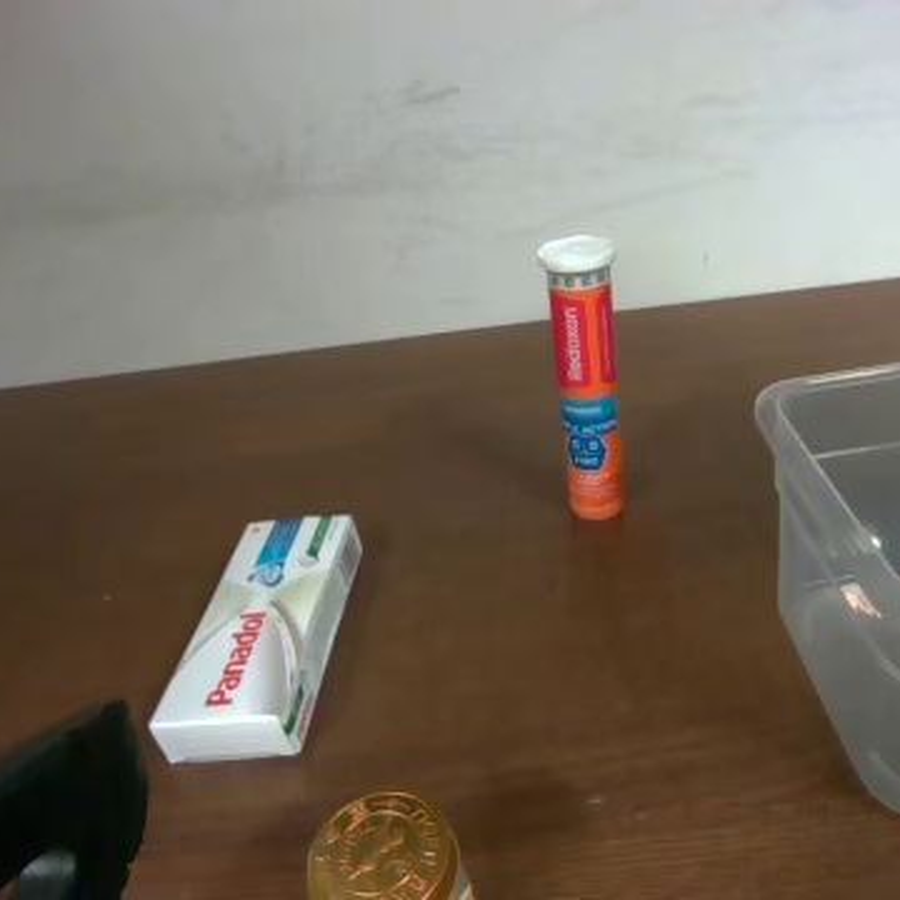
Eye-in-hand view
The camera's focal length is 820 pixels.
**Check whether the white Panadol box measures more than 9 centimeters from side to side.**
nope

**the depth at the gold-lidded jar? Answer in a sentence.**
The distance from the camera to the gold-lidded jar comes out to 21.0 centimeters.

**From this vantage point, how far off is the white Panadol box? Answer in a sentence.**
The scene depth at the white Panadol box is 29.1 centimeters.

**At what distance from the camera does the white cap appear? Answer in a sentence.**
The distance from the camera to the white cap comes out to 34.0 centimeters.

